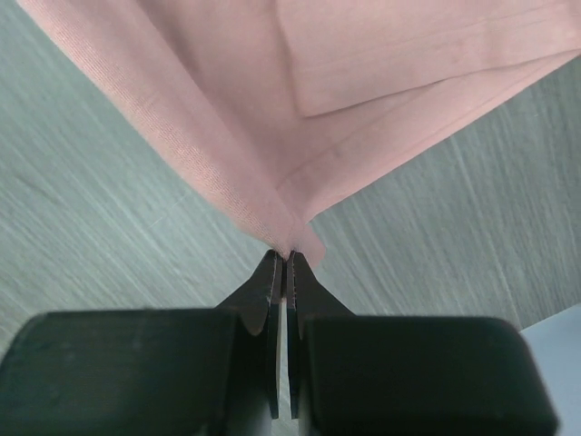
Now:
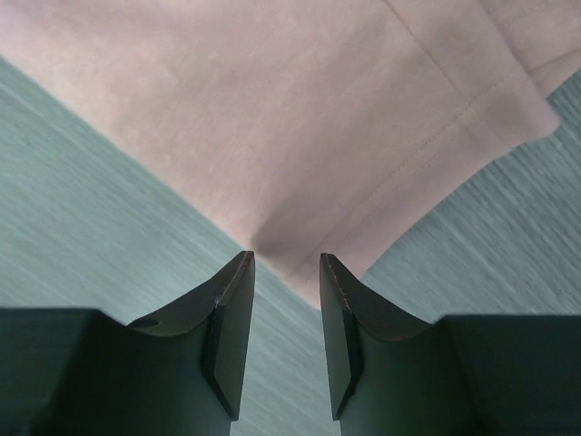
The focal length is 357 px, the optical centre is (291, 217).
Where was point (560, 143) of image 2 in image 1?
[537, 116]
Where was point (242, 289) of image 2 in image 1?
on the gripper
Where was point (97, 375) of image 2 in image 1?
on the gripper
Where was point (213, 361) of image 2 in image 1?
on the gripper
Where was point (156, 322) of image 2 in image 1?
on the gripper
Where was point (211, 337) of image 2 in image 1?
on the gripper
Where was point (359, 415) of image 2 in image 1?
on the gripper
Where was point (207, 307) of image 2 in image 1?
on the gripper
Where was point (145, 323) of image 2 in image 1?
on the gripper
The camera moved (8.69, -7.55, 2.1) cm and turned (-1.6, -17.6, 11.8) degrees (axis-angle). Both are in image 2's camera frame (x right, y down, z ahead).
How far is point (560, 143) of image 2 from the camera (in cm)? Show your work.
Match in image 1: (537, 116)
Lens distortion: small
Corrected for the turn = (537, 116) rotated by (1.6, 17.6, -11.8) degrees = (713, -9)
Disparity in x = 713 − 560 = 153 px
Pixels from centre = 713 − 291 = 422 px
Depth = (focal length × move right − pixels from centre × move ahead) / disparity = (357 × 8.69 − 422 × 2.1) / 153 = (3102.33 − 886.2) / 153 = 2216.13 / 153 = 14.5 cm
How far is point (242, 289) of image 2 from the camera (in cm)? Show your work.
Match in image 1: it moves with the camera, so can't triangulate
Depth by eye ≈ 11.1 cm
